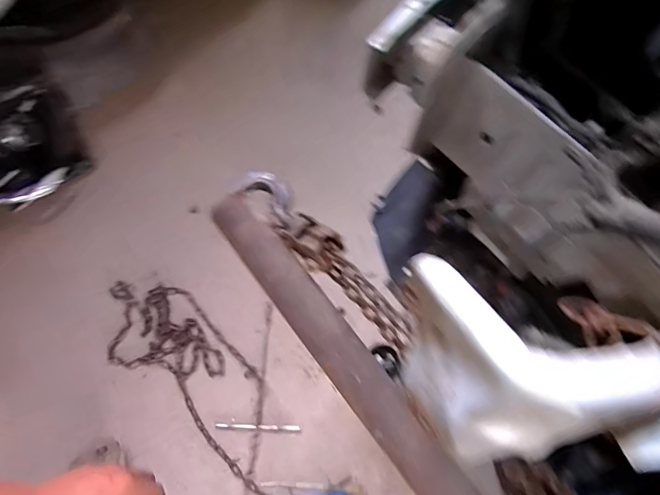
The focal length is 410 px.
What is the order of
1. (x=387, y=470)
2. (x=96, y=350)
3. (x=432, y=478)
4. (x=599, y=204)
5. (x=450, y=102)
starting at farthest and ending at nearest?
(x=96, y=350) > (x=387, y=470) > (x=450, y=102) > (x=432, y=478) > (x=599, y=204)

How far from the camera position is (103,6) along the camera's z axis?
45.76 inches

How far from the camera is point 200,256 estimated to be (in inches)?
40.67

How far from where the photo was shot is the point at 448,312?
0.678 feet

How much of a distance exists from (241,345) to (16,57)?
895 millimetres

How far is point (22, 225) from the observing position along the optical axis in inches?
47.63

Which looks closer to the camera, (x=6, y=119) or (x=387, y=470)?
(x=387, y=470)

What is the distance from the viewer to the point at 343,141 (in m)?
1.56

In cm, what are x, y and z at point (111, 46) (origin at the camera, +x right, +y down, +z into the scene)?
(-59.9, -55.2, 111.5)

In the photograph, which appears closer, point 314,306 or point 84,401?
point 314,306

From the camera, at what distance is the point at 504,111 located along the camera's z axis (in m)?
0.49

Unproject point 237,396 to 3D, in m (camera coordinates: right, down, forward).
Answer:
(-0.211, 0.342, 0.929)

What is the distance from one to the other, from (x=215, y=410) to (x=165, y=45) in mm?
1092

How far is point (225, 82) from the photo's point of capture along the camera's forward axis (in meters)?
1.59

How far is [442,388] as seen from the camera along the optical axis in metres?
0.23

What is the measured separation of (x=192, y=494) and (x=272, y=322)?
389 millimetres

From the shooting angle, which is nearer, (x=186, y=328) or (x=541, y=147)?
(x=541, y=147)

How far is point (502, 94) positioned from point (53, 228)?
1286 mm

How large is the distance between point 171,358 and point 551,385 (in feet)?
3.00

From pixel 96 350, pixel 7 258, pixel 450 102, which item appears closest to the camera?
pixel 450 102

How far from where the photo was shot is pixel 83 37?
3.452 feet

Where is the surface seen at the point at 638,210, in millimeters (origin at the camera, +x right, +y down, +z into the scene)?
(216, -26, 284)

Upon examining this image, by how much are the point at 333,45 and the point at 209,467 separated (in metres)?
1.53
